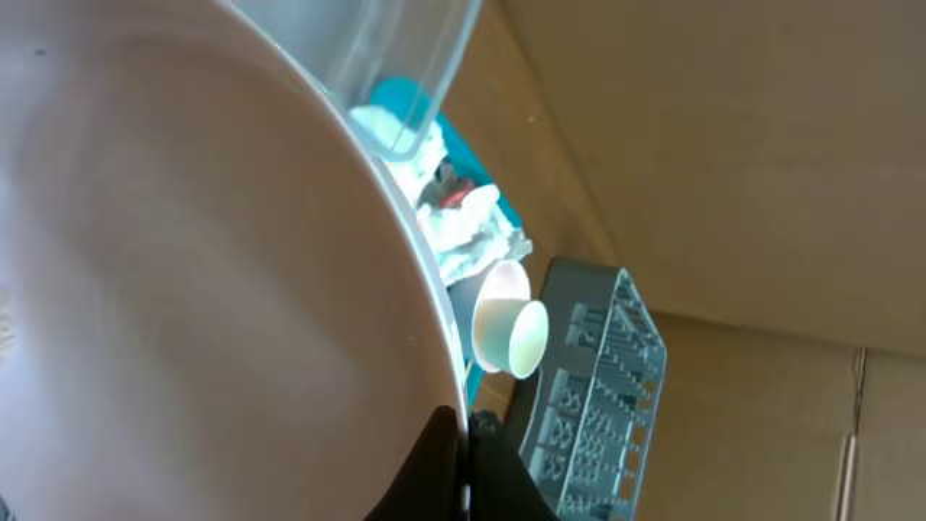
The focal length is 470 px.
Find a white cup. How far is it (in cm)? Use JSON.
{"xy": [512, 320], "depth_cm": 44.0}
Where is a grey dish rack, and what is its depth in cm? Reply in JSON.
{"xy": [583, 411], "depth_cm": 60.8}
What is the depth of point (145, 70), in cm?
10.2
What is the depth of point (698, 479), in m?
1.097
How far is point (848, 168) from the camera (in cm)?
55.0
